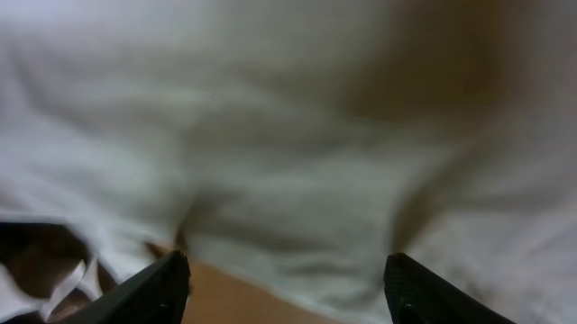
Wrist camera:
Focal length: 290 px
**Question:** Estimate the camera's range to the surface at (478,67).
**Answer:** ~73 millimeters.

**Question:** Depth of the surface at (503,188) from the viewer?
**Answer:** ~89 millimeters.

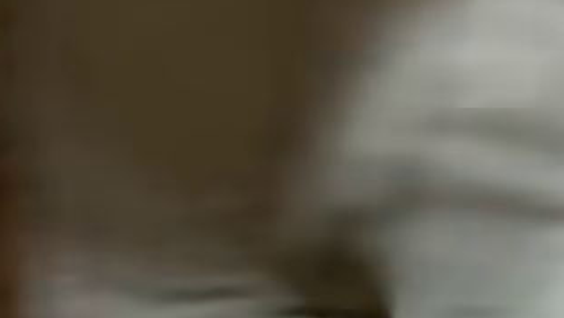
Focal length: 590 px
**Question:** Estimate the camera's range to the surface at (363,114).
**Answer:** ~89 millimeters.

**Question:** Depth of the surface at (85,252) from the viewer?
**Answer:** ~104 millimeters.

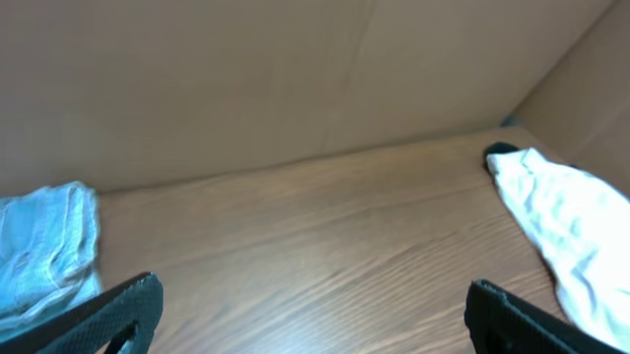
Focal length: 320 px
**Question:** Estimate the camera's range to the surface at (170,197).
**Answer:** ~568 millimeters.

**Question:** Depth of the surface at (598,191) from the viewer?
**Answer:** ~695 millimeters.

